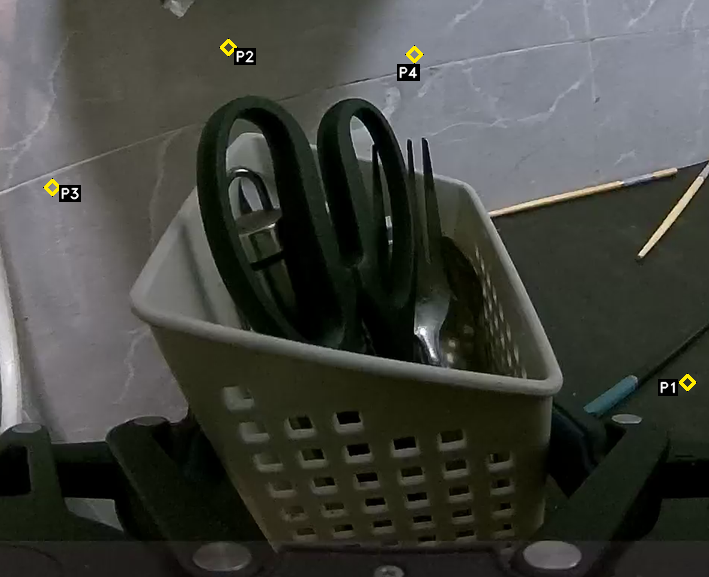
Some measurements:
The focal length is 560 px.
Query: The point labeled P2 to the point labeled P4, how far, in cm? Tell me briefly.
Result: It comes to 14.4 cm.
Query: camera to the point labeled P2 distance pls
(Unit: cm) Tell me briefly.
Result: Roughly 38.5 cm.
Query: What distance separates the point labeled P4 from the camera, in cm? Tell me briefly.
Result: It's 41.0 cm away.
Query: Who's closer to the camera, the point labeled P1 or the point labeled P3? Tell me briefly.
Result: Going with the point labeled P1.
